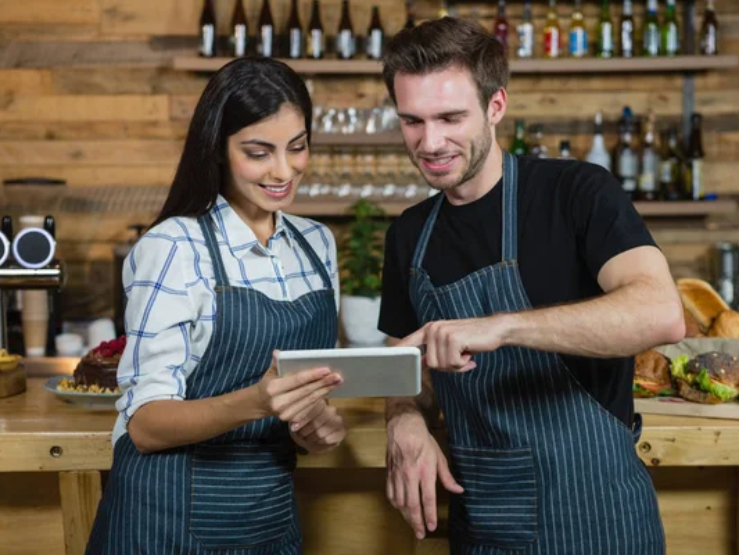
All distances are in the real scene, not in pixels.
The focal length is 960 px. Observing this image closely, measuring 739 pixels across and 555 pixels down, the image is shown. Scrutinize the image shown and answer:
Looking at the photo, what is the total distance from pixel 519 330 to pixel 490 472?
0.36 metres

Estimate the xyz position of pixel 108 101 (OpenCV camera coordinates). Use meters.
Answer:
(-1.14, -0.77, 4.21)

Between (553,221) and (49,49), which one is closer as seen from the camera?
(553,221)

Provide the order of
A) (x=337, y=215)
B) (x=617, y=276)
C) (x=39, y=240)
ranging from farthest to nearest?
(x=337, y=215), (x=39, y=240), (x=617, y=276)

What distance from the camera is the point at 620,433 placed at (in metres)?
1.62

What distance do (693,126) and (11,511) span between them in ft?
10.5

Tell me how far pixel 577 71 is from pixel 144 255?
294 centimetres

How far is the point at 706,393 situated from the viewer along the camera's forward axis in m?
2.02

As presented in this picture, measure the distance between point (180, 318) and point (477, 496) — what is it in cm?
60

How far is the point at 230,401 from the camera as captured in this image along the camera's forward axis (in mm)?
1459

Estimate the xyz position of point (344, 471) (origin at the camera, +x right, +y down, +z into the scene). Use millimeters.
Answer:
(-53, 410, 2045)

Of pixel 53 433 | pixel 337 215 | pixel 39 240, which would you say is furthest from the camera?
pixel 337 215

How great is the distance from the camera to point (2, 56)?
13.8 ft

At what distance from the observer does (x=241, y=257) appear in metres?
1.67

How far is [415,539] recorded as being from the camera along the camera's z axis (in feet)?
6.65

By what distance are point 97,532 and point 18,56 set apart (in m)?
3.10

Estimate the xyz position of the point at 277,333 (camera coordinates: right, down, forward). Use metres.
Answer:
(-0.16, 0.10, 1.64)

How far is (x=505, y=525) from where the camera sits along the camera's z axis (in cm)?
164

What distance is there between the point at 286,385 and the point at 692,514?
114 centimetres

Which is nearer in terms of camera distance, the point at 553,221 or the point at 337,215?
the point at 553,221

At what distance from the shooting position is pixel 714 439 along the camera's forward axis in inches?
75.3

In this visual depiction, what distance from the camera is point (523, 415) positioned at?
1635mm
